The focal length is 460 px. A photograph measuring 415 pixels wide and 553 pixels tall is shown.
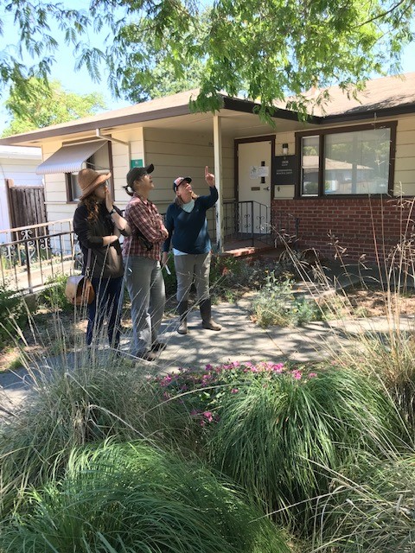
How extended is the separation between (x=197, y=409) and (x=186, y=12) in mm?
4970

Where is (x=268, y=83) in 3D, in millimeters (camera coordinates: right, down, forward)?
(766, -2427, 5758)

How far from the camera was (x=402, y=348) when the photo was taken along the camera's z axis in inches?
110

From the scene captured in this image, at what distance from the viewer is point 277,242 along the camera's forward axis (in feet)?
32.5

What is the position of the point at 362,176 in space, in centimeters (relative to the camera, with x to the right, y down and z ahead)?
(321, -207, 948)

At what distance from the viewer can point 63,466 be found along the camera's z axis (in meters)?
2.21

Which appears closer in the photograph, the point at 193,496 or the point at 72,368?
the point at 193,496

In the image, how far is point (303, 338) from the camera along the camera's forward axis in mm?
5137

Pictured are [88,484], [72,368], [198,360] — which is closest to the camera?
[88,484]

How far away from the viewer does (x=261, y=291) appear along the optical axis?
635 centimetres

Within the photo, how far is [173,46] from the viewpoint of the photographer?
18.1ft

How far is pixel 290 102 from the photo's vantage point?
7160mm

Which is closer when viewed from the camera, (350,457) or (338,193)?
(350,457)

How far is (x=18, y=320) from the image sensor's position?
19.1ft

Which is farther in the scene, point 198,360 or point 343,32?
point 343,32

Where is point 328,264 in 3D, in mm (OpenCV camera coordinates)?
(2505, -241, 9453)

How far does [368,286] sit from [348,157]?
10.9 ft

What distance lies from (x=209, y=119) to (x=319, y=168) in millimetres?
2796

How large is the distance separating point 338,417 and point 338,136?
836 centimetres

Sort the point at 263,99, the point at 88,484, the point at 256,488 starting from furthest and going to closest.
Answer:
the point at 263,99, the point at 256,488, the point at 88,484

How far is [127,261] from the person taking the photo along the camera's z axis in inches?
170

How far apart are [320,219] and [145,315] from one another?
6651mm

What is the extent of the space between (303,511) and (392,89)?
32.0ft
